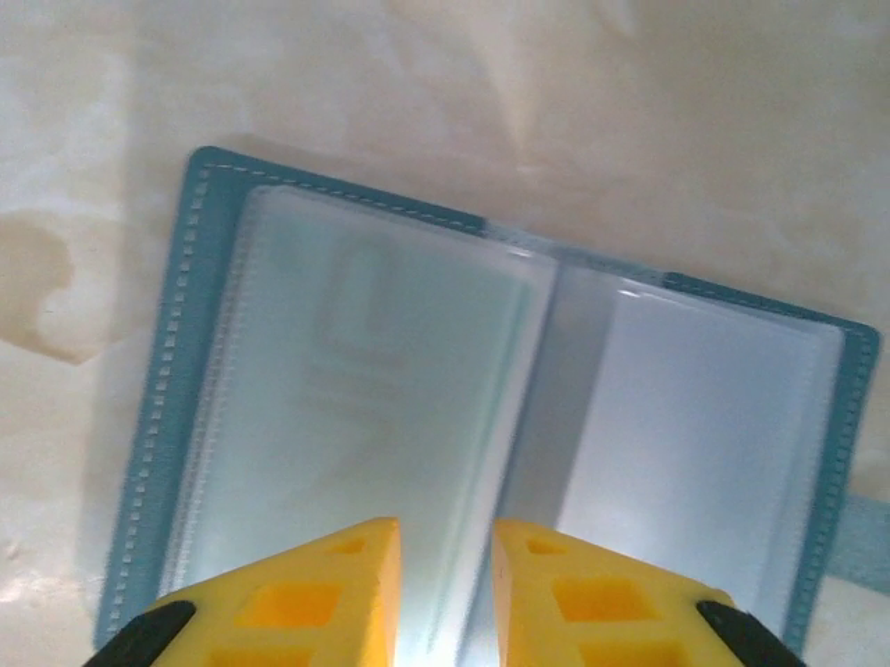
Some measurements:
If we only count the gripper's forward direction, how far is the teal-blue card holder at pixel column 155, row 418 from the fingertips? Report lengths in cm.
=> 2.3 cm
